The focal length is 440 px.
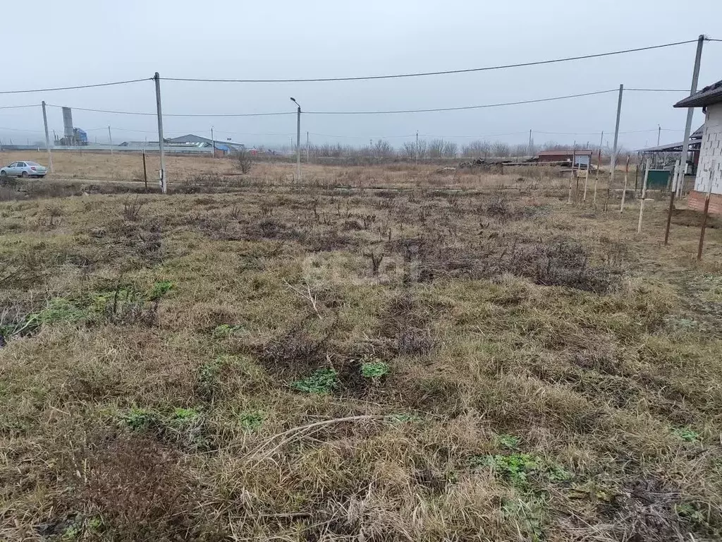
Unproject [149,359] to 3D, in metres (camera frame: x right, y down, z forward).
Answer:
(-1.98, 0.83, 4.13)

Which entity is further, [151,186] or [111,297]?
[151,186]

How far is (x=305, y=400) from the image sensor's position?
3586mm

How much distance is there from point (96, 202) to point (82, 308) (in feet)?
34.7

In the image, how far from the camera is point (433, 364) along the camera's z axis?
4223mm

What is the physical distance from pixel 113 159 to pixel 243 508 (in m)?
49.7

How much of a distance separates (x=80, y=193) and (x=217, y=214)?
10.4m

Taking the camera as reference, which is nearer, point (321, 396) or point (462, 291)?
point (321, 396)

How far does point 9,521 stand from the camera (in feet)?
7.68

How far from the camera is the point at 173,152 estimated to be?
69375 mm

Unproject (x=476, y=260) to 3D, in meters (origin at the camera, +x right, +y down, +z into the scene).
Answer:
(2.11, -0.19, 8.09)

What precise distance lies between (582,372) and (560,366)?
184mm

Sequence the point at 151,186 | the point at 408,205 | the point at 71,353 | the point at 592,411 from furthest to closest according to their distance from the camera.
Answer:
the point at 151,186 > the point at 408,205 > the point at 71,353 > the point at 592,411

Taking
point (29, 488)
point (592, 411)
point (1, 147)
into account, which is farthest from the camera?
point (1, 147)

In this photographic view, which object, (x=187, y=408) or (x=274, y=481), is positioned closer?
(x=274, y=481)

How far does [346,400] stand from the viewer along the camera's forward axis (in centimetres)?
368

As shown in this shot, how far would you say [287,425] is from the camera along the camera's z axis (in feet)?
10.8

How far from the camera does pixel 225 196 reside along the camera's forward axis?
1808cm

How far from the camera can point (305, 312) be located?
18.1ft

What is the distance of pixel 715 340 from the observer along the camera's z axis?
15.4ft

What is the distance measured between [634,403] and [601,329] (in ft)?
5.28

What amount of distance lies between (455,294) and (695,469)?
3.65 m

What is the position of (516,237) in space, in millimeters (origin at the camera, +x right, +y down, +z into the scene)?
(3660, -788, 10391)
